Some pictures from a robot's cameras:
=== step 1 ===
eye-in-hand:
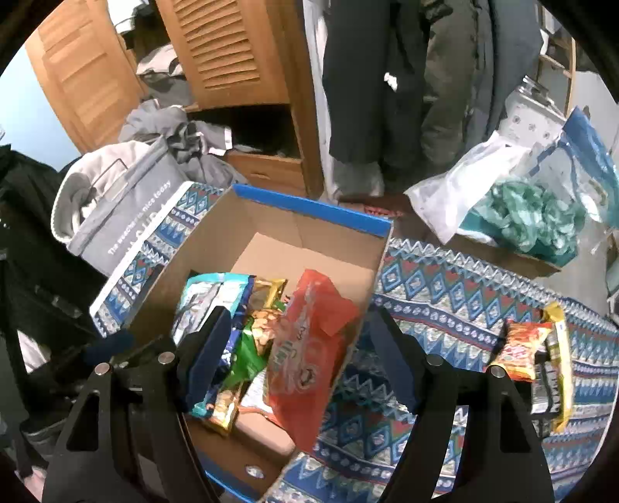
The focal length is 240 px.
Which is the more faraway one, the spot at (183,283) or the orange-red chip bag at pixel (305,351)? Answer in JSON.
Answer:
{"estimate": "spot at (183,283)"}
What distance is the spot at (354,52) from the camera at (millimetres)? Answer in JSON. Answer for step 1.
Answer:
{"estimate_mm": 326}
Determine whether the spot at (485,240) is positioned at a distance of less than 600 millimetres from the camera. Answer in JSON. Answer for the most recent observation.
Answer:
{"estimate": true}
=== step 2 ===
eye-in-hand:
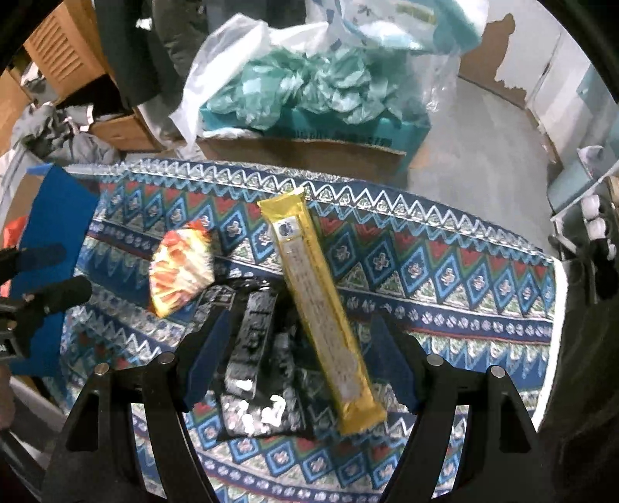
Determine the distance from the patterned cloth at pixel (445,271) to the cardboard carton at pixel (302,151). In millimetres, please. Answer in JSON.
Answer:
{"estimate_mm": 272}
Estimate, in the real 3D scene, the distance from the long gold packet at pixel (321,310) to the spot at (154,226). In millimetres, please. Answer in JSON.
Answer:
{"estimate_mm": 207}
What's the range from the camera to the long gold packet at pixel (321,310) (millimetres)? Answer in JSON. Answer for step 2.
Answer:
{"estimate_mm": 172}
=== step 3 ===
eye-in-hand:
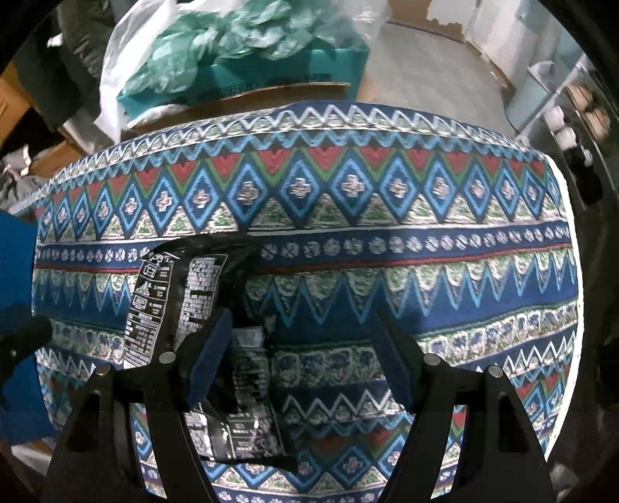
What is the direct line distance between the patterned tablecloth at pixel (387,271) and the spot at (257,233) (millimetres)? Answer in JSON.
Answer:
{"estimate_mm": 91}
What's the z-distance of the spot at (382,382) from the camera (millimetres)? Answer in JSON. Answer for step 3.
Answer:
{"estimate_mm": 138}
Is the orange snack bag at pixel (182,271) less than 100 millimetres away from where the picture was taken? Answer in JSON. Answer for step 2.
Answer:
{"estimate": false}
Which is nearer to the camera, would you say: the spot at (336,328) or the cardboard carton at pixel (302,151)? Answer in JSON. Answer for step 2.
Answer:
{"estimate": "spot at (336,328)"}
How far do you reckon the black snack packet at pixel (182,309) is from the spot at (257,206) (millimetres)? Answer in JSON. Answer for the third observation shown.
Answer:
{"estimate_mm": 84}
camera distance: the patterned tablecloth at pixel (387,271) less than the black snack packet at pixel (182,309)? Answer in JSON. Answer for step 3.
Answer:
{"estimate": false}
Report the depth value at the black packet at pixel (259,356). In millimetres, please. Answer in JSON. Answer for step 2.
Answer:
{"estimate_mm": 152}
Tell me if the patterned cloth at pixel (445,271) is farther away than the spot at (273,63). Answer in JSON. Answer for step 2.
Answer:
{"estimate": false}
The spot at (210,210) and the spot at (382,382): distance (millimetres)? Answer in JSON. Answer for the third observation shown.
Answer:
{"estimate_mm": 171}
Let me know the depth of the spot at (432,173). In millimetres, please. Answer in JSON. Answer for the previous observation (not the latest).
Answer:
{"estimate_mm": 664}
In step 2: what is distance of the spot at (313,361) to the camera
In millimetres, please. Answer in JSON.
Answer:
{"estimate_mm": 195}
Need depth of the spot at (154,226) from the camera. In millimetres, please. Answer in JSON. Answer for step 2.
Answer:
{"estimate_mm": 237}
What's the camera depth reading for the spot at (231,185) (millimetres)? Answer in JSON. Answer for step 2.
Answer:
{"estimate_mm": 229}
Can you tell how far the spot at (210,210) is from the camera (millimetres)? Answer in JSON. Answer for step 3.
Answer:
{"estimate_mm": 162}
